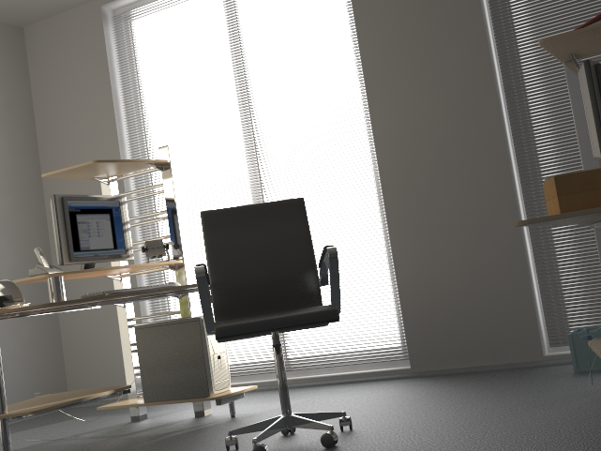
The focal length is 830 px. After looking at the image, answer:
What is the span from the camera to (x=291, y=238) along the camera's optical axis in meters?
3.77

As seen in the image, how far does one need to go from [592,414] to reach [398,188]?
221cm

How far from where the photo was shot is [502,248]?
4758 mm

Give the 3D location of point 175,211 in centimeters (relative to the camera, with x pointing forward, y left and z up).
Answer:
(480, 72, 8)

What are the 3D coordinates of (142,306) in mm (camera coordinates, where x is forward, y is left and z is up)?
(6054, 1142, -583)

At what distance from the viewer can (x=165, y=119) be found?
614cm

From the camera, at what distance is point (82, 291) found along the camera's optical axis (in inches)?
248

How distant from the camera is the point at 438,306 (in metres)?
4.94

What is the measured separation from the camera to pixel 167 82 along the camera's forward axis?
601 centimetres

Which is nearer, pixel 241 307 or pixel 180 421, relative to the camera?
pixel 241 307

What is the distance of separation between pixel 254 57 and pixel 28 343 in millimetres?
2650

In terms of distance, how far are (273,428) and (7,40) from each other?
4341 millimetres

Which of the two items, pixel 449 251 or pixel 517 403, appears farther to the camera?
pixel 449 251

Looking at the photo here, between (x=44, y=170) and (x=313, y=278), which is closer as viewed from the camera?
(x=313, y=278)

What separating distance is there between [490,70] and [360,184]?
3.69 feet

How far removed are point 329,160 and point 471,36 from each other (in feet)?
4.08

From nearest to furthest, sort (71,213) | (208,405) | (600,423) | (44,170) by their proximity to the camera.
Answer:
1. (600,423)
2. (71,213)
3. (208,405)
4. (44,170)

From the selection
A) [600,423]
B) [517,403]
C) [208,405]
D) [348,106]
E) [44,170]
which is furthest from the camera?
[44,170]

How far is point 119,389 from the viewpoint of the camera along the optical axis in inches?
162

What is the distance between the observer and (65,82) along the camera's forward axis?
6365mm

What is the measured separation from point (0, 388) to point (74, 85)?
126 inches

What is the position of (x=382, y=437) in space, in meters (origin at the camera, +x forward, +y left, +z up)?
(3.32, -0.32, -0.84)

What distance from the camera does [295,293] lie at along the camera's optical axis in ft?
12.2
